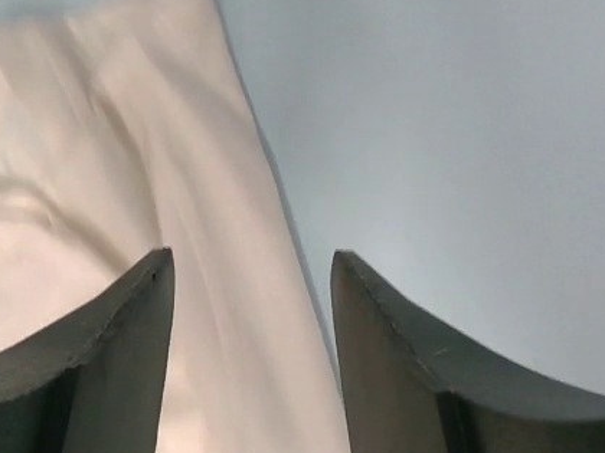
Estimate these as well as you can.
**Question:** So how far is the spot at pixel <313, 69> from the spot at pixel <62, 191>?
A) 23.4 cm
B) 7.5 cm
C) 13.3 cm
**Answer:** C) 13.3 cm

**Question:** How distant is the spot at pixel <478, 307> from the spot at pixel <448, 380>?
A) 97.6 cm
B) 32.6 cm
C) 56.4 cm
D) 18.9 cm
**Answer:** D) 18.9 cm

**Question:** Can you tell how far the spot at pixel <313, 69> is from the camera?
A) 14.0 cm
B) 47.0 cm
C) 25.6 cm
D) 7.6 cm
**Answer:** C) 25.6 cm

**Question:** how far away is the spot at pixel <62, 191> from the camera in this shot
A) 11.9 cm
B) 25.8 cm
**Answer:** B) 25.8 cm

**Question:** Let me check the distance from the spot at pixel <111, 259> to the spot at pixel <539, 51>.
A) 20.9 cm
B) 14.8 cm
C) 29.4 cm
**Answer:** A) 20.9 cm

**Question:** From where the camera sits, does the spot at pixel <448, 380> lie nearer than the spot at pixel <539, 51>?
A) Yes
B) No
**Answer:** A) Yes

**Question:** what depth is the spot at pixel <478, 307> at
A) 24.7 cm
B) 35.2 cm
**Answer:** A) 24.7 cm

